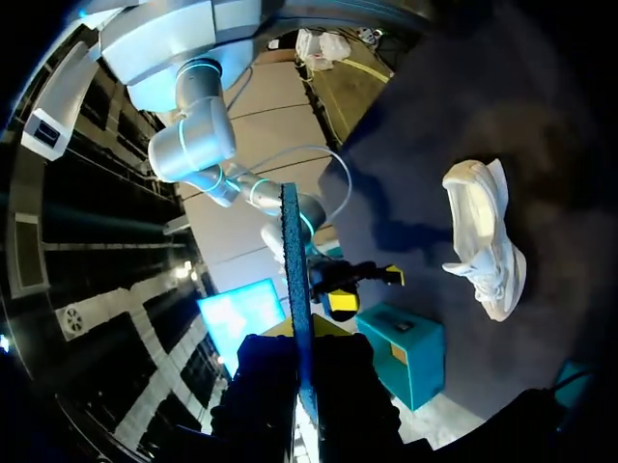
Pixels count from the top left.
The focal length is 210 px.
Between point (238,68) and the insole at (296,280), the lens is nearest to the insole at (296,280).
The depth of the shoe at (483,242) is 26 centimeters.
In the real scene, the insole at (296,280) and the shoe at (483,242) are separated by 36 centimeters, point to point.
The z-distance from the camera to point (235,237) is 215 centimeters.
Relative to the camera, point (365,127) sits at a depth of 53 centimeters.
